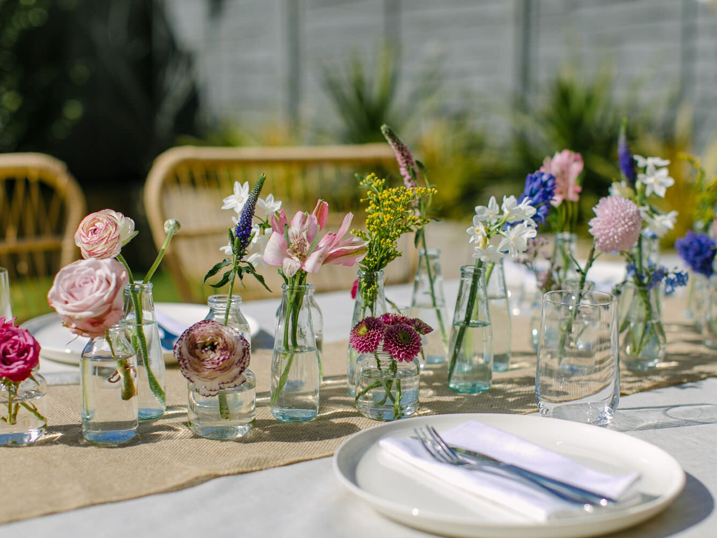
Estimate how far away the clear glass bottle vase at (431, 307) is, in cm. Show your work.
Endpoints: (419, 249), (436, 365)
True size ≈ 18.3 cm
Size in pixels = √((436 − 419)² + (365 − 249)²) = 117 px
Focal length ≈ 850 px
Depth = focal length × true size / size in pixels = 850 × 18.3 / 117 = 132.9 cm
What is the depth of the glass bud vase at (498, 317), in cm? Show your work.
Endpoints: (494, 264), (504, 371)
True size ≈ 16.4 cm
Size in pixels = √((504 − 494)² + (371 − 264)²) = 107 px
Depth = focal length × true size / size in pixels = 850 × 16.4 / 107 = 130.3 cm
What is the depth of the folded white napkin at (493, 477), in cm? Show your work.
Endpoints: (379, 440), (639, 500)
True size ≈ 25.9 cm
Size in pixels = √((639 − 379)² + (500 − 440)²) = 267 px
Depth = focal length × true size / size in pixels = 850 × 25.9 / 267 = 82.5 cm
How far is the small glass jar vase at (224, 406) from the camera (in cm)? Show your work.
Endpoints: (245, 371), (245, 436)
True size ≈ 7.7 cm
Size in pixels = 436 − 371 = 65 px
Depth = focal length × true size / size in pixels = 850 × 7.7 / 65 = 100.7 cm
